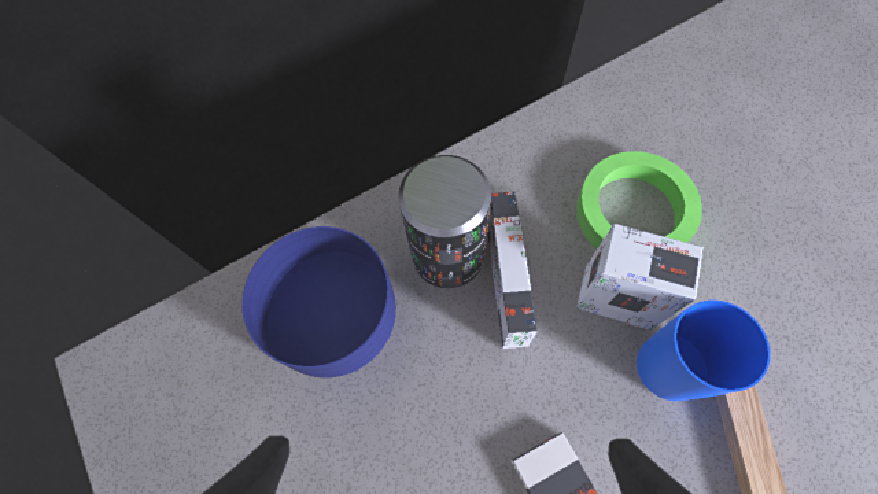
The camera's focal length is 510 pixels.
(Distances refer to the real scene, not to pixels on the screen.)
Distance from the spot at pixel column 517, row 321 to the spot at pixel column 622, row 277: 8.2cm
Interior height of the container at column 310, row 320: 5.1cm
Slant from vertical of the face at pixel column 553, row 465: 90°
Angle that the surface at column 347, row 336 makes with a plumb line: 90°
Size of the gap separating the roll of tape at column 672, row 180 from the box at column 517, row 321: 6.4cm
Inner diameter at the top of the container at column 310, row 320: 11.5cm
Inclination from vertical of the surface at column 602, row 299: 0°
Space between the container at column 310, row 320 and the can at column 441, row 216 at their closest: 2.5cm
